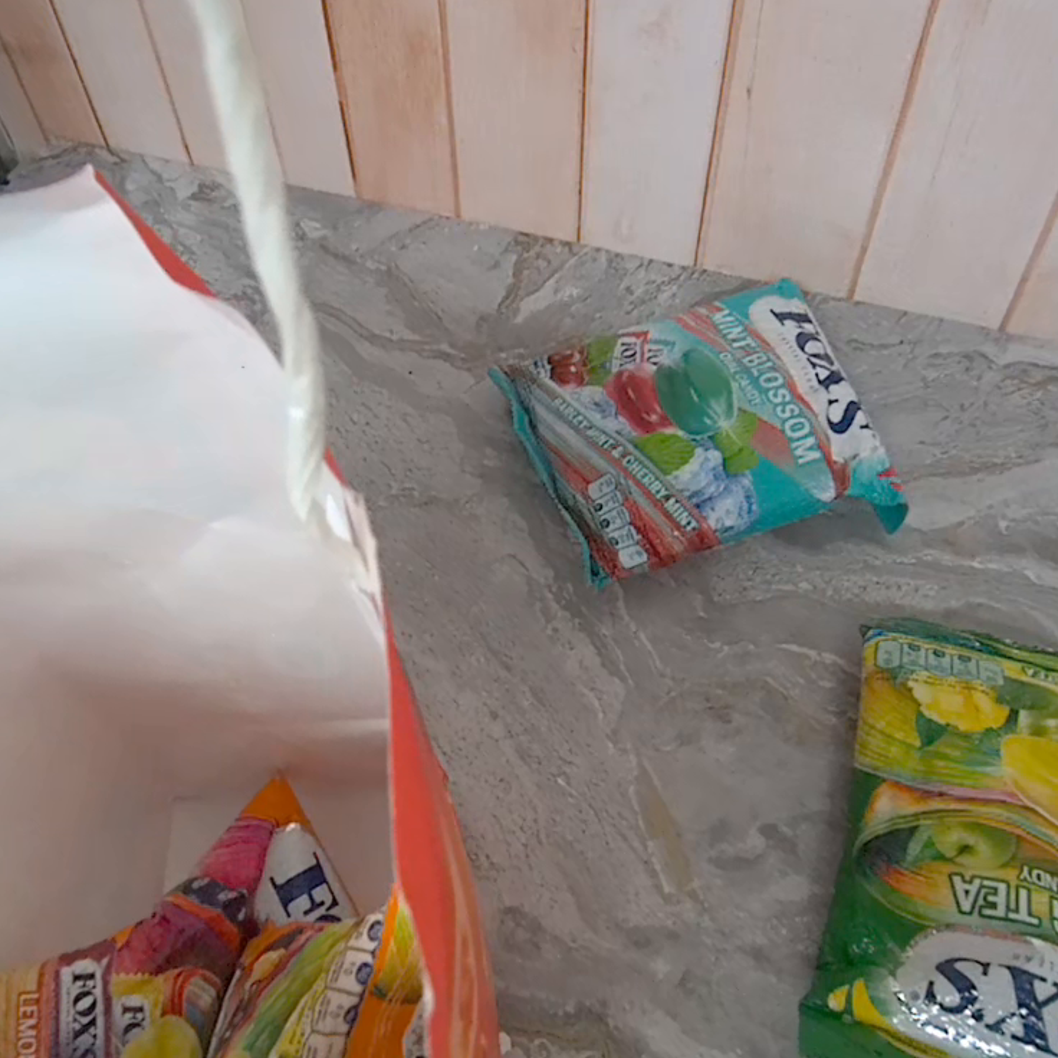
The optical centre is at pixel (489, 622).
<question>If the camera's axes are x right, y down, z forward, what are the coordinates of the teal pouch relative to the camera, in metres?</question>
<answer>0.112, -0.073, 0.399</answer>
